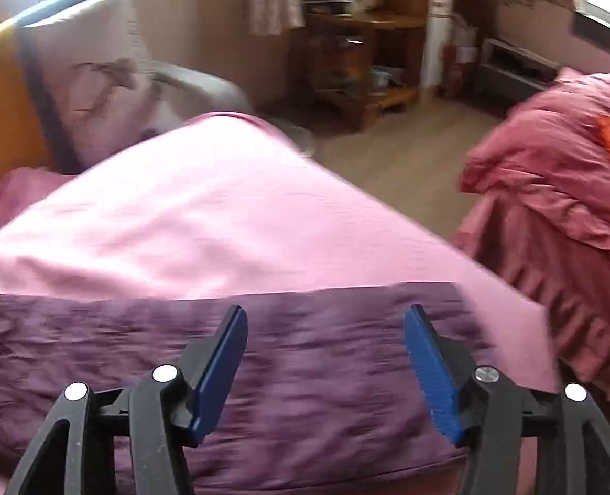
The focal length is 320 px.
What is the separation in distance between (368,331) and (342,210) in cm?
12.6

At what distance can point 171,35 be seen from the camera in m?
1.02

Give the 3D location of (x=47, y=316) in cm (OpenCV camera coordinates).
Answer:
(-22.7, 6.3, 21.5)

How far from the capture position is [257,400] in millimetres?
177

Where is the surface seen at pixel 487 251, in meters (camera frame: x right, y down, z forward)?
(0.343, 0.011, 0.549)

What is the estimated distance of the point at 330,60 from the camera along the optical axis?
56.50 inches

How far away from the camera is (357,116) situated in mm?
1456

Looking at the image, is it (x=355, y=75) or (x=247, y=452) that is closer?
(x=247, y=452)

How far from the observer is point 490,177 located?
1.713 ft

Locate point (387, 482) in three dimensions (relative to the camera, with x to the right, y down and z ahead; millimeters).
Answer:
(42, 127, 137)

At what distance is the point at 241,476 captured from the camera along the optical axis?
0.471 feet

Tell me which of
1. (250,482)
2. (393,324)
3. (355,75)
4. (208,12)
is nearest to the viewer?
(250,482)

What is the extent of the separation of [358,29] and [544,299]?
4.511 ft

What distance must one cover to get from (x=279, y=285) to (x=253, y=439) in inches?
4.47

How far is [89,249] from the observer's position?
26.8cm

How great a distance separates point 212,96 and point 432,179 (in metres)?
0.91

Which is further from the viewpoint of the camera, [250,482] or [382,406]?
[382,406]

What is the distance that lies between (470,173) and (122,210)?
0.58m

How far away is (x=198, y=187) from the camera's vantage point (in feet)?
1.07

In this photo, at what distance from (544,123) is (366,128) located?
107.5 centimetres

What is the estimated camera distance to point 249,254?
0.856 feet

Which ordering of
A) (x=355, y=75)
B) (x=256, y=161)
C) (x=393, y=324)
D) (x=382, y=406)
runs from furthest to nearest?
1. (x=355, y=75)
2. (x=256, y=161)
3. (x=393, y=324)
4. (x=382, y=406)
